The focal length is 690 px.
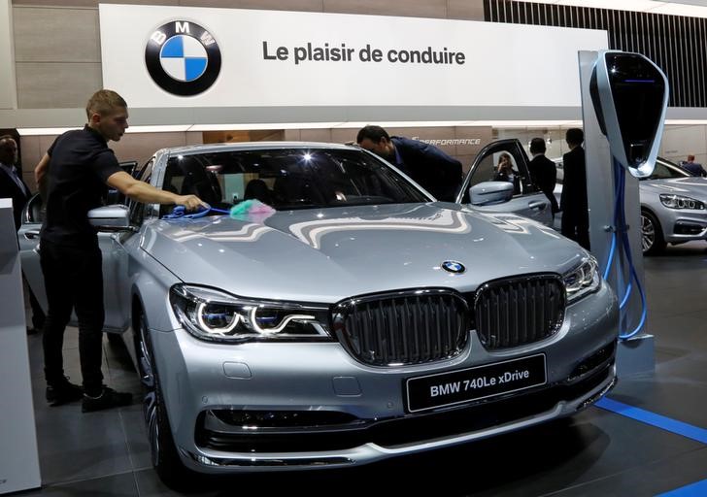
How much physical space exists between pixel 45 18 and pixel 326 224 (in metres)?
9.03

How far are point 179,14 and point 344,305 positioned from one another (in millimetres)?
8809

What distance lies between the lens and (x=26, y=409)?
2.49m

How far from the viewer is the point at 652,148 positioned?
11.5 ft

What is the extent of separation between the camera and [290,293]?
6.88 ft

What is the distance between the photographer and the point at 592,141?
3.65 m

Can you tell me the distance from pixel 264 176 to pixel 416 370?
1.70 metres

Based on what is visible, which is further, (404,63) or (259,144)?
(404,63)

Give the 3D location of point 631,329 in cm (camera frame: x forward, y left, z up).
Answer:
(371, -150, -44)

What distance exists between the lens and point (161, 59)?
31.8 ft

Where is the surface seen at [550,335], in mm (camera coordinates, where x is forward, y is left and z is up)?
(2336, -667, -295)

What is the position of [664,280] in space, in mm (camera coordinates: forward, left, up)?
(6727, -3040, -308)

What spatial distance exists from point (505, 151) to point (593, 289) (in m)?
3.16

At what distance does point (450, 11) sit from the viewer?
1248 cm

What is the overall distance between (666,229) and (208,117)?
6.28 metres

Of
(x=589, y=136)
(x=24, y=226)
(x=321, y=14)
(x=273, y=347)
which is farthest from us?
(x=321, y=14)

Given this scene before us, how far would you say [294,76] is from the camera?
412 inches

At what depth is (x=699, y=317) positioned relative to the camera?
4980mm

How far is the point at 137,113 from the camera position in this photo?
31.3ft

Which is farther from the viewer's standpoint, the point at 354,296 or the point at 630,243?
the point at 630,243

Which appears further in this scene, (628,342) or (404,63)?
(404,63)

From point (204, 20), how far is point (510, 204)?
21.1 ft

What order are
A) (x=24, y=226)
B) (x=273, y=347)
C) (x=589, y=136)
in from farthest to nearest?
1. (x=24, y=226)
2. (x=589, y=136)
3. (x=273, y=347)
